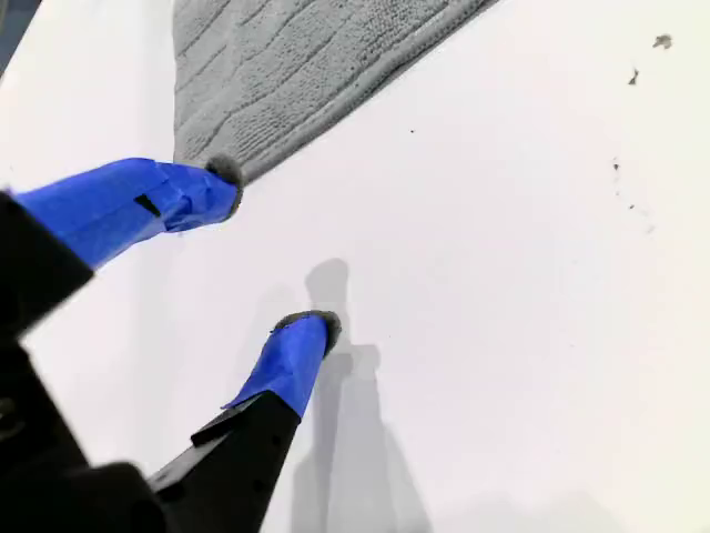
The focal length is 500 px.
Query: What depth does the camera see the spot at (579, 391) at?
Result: Approximately 9.8 cm
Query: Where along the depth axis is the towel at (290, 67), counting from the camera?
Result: Approximately 17.5 cm
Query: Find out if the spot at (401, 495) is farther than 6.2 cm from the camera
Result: Yes
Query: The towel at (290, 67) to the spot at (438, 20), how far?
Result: Approximately 6.1 cm
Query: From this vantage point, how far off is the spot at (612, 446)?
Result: Approximately 9.3 cm
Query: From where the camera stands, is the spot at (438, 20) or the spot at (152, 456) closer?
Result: The spot at (438, 20)
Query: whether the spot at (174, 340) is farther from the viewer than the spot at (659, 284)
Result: Yes
